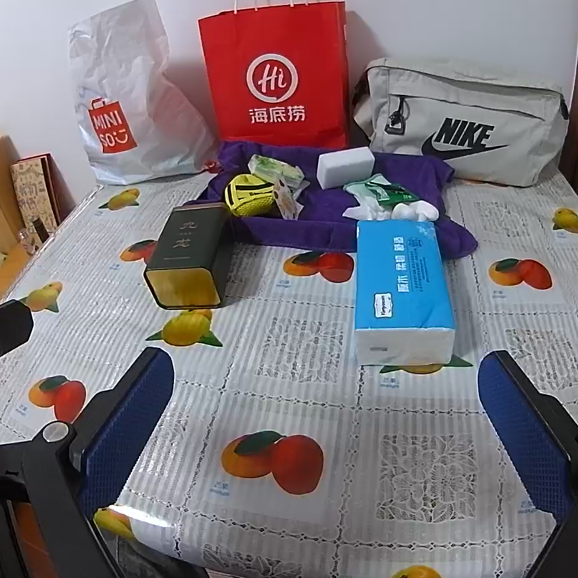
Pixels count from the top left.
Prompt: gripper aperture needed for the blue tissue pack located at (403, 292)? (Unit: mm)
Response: 86

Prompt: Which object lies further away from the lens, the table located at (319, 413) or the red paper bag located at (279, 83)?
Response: red paper bag

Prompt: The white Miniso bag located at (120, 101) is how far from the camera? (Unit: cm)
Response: 52.5

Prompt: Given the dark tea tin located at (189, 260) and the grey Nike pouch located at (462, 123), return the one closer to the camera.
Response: dark tea tin

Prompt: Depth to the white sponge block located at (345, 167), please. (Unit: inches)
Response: 22.2

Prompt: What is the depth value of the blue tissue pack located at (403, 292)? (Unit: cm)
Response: 33.9

